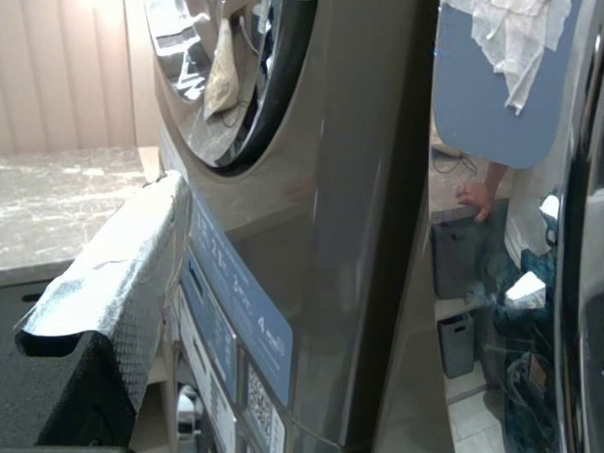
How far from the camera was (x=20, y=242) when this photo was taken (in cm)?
115.1

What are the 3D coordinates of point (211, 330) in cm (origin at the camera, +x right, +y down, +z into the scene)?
(-10.9, 12.6, 68.5)

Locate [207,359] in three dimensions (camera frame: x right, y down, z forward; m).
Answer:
(-0.125, 0.176, 0.751)

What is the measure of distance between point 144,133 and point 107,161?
0.513ft

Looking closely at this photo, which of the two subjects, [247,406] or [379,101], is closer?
[379,101]

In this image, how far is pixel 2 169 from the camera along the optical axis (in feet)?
4.637

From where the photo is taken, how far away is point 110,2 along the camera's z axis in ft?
4.593

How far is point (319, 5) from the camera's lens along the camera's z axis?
0.339m

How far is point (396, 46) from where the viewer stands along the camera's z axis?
12.23 inches

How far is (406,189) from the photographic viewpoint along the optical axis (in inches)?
13.64

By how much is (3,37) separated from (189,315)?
96.1 centimetres

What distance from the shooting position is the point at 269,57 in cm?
38.5

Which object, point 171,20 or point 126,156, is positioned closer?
point 171,20

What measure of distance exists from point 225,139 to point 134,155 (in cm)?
108.5

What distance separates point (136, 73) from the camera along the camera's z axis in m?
1.507

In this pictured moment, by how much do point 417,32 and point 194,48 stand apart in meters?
0.396

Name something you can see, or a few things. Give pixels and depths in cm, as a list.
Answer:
- dryer (332, 155): 36.1 cm
